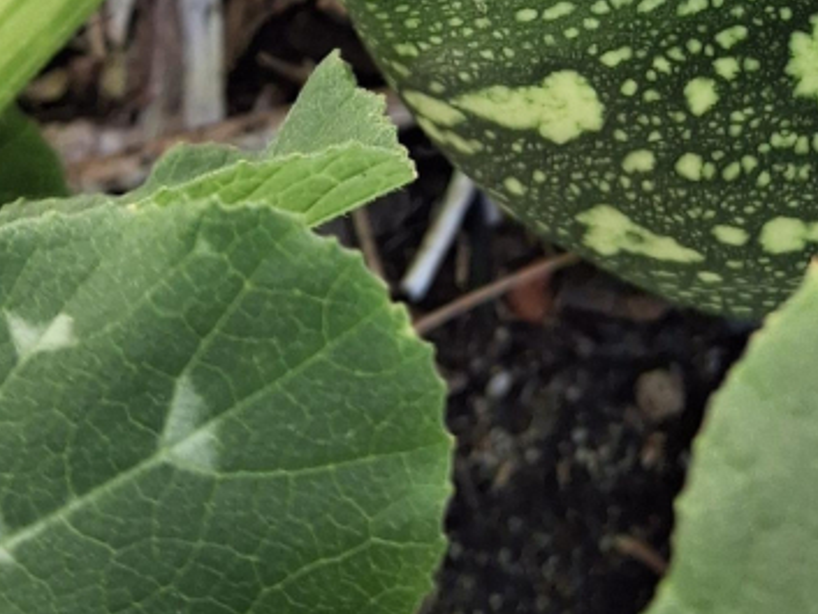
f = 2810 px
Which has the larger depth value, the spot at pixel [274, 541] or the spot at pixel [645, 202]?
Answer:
the spot at pixel [645, 202]
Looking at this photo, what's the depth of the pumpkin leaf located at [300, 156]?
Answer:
308mm
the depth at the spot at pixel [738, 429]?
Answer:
266mm
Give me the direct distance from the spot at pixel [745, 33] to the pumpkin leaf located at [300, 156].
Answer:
57mm
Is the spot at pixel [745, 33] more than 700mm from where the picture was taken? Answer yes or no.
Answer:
no
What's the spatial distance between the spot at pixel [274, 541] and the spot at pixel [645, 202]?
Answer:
69mm
